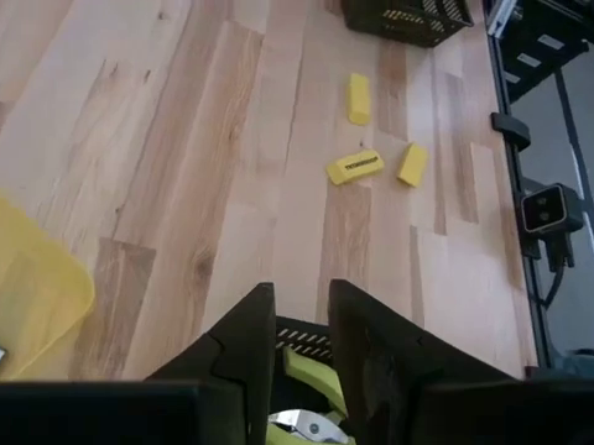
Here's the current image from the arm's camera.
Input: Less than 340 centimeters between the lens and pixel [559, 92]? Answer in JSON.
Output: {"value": true}
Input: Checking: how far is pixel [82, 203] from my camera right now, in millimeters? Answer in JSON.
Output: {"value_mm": 284}
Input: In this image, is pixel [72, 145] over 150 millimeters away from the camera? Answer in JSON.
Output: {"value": true}
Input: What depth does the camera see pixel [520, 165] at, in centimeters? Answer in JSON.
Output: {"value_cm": 51.3}
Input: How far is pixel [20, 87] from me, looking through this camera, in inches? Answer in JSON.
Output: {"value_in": 11.7}
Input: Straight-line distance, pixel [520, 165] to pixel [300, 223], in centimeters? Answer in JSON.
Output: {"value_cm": 32.5}
